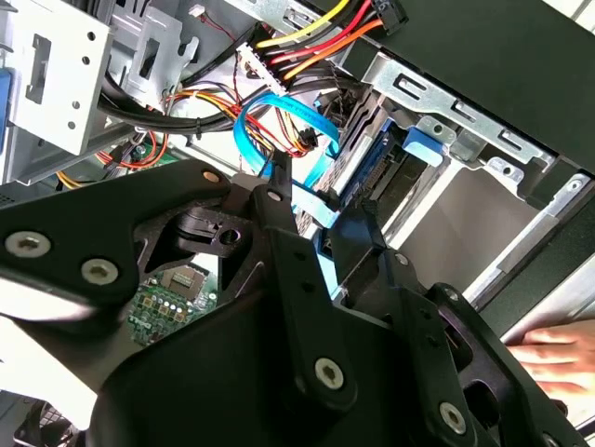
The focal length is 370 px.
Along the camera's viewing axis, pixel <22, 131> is 18.1 cm out.
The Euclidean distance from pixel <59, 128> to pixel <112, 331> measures 14.0 cm.
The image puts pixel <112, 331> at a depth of 6.6 cm.
